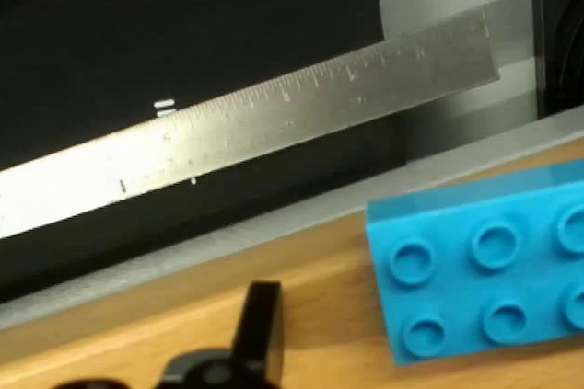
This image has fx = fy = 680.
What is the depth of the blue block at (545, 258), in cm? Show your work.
Actual size: about 3.5 cm
Edge pixels: (529, 170), (561, 338)
Size in the image = sqrt((561 - 529)^2 + (338 - 170)^2) = 171 px
Depth = focal length * actual size / size in the image = 680 * 3.5 / 171 = 13.9 cm
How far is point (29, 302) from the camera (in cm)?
22.8
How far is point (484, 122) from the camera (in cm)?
29.0
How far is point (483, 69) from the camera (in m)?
0.246
